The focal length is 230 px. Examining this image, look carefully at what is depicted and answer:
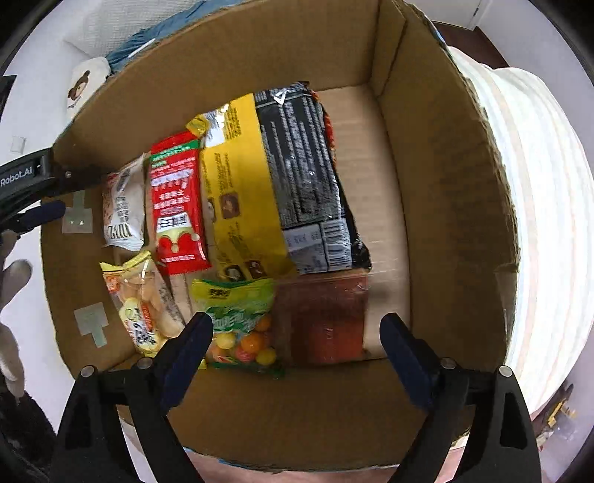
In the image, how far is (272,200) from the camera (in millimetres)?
155

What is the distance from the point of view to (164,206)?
0.199 metres

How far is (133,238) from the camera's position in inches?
7.91

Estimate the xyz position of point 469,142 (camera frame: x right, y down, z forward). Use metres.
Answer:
(0.079, -0.050, 0.072)

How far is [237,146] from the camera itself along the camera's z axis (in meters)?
0.152

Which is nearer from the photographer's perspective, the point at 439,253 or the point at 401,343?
the point at 401,343

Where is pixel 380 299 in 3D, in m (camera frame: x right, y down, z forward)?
(0.070, 0.039, 0.176)

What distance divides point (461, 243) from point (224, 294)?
0.170 meters

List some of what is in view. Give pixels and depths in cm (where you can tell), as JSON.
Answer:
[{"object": "dark red packet", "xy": [326, 320], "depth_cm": 17.8}, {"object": "yellow egg-biscuit bag", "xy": [141, 301], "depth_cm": 17.5}, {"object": "white oat cookie packet", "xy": [124, 208], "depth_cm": 19.7}, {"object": "green candy bag", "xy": [237, 320], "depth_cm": 17.1}, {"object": "white striped blanket", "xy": [538, 223]}, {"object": "brown cardboard box", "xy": [445, 186], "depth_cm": 10.3}]

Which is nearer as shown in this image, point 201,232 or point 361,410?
point 361,410

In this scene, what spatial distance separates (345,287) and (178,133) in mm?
225

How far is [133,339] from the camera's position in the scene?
177 mm

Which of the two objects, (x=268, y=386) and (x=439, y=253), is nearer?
(x=439, y=253)

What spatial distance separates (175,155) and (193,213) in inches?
2.65

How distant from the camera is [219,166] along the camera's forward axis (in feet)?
0.520

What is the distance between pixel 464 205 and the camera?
0.090 metres

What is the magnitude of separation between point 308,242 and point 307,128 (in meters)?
0.082

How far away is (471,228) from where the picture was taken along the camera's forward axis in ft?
0.286
